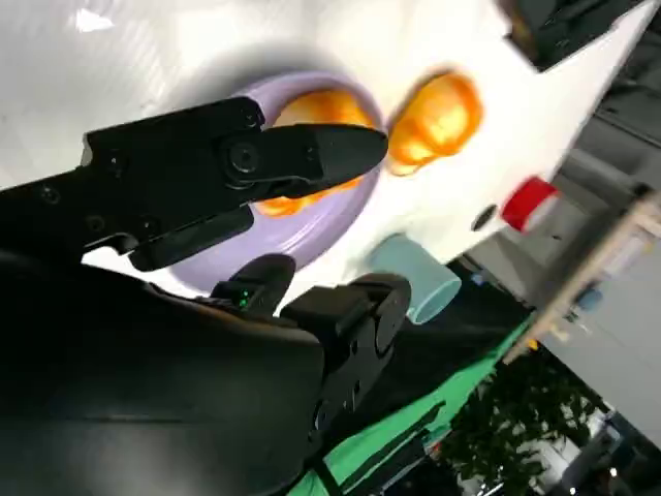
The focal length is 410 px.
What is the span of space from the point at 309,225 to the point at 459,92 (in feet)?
0.567

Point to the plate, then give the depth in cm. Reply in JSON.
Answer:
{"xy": [319, 231], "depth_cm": 38.0}

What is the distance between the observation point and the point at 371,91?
31.7 cm

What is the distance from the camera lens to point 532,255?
2.028 metres

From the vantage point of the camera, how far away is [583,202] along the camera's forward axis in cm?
185.8

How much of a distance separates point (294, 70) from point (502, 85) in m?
0.272

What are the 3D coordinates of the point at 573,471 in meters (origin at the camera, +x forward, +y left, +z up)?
(3.714, -2.255, -2.043)

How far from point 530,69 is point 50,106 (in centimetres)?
45.5

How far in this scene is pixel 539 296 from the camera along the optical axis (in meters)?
2.026

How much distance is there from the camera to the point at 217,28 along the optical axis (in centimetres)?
21.5

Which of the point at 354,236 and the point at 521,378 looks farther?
the point at 521,378

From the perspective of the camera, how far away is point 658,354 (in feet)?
6.188

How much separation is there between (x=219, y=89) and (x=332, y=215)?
0.542 ft

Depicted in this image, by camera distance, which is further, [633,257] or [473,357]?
[633,257]

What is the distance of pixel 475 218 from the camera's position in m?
0.642

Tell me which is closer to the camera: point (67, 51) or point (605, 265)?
point (67, 51)

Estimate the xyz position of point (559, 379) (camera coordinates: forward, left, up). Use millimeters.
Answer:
(3299, -1880, -1052)

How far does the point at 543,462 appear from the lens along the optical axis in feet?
11.916
